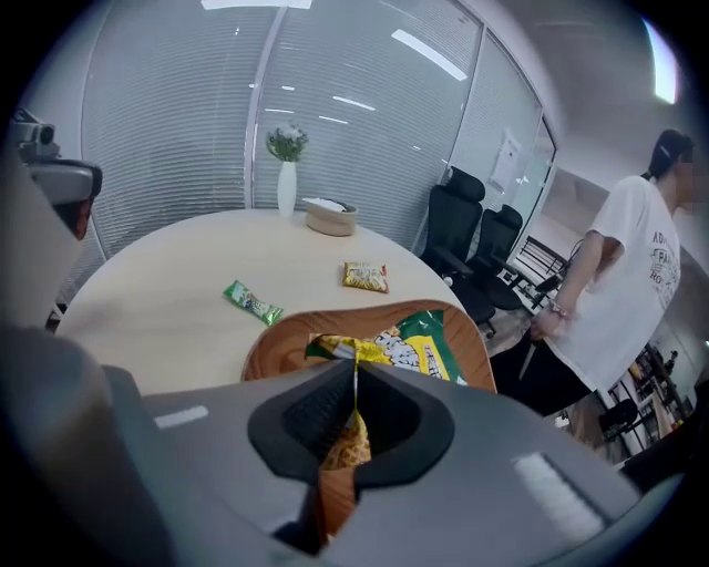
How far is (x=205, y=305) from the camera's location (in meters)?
0.22

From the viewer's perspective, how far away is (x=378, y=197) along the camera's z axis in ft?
2.98

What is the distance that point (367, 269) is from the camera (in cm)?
35.6

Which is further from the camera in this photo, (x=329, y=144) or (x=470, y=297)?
(x=470, y=297)

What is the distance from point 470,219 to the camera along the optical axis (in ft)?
3.46

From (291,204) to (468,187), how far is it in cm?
106.5

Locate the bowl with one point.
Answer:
(271, 352)

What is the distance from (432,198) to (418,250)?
472 mm

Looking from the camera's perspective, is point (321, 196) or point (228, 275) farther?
point (321, 196)

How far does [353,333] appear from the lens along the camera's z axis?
195mm

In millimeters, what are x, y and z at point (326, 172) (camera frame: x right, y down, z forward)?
(-148, -522, 731)

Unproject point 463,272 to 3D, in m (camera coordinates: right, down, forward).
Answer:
(0.461, -0.026, 0.652)

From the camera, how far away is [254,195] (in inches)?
26.81

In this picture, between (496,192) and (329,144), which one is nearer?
(329,144)

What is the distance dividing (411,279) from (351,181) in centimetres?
65.6

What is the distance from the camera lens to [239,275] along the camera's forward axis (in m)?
0.30

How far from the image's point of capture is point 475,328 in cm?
18.0

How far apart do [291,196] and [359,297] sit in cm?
51.6
